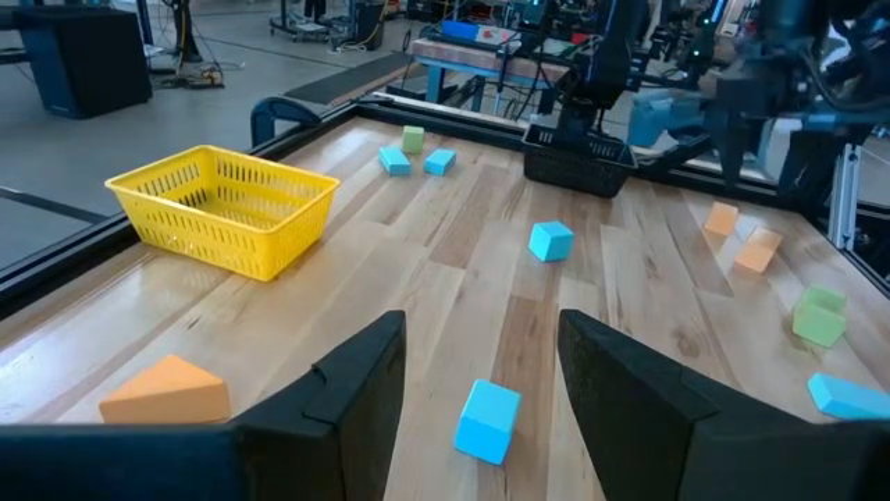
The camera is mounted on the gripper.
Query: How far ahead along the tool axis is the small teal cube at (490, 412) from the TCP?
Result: 0.113 m
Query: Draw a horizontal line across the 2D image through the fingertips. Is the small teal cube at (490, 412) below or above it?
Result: below
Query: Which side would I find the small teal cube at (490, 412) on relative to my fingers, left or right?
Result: right
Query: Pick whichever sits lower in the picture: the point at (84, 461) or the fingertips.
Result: the point at (84, 461)
